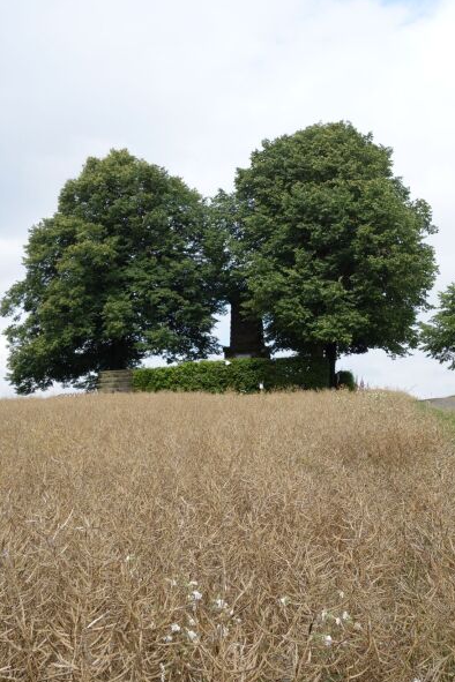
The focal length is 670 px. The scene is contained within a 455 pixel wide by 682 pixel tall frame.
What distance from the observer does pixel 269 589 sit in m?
3.05

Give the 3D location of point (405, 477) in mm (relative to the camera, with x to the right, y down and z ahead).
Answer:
(1631, 1240, 6151)

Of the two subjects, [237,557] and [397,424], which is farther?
[397,424]

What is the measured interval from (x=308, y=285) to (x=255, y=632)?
22.5 meters

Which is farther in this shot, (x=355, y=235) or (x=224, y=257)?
(x=224, y=257)

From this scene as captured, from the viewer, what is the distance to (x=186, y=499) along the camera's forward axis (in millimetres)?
5234

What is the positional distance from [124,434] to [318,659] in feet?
23.1

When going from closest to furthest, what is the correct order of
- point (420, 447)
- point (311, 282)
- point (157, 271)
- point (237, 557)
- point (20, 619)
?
point (20, 619) < point (237, 557) < point (420, 447) < point (311, 282) < point (157, 271)

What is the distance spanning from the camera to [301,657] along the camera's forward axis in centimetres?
237

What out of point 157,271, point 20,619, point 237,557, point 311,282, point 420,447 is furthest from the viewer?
point 157,271

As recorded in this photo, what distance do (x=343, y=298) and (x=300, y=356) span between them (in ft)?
11.3

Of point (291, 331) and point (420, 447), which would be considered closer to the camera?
point (420, 447)

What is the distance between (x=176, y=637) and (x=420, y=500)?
2839 millimetres

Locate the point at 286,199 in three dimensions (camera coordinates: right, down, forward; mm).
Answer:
(2407, -5759, 26755)

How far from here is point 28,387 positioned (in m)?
34.8

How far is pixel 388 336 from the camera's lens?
94.3ft

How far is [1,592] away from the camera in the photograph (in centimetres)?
274

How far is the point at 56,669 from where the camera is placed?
263 cm

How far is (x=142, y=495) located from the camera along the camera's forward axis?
16.7ft

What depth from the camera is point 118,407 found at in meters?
15.0

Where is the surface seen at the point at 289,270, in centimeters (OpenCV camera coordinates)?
(237, -271, 2547)

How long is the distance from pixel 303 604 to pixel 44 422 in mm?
9864

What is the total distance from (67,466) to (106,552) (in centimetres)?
377
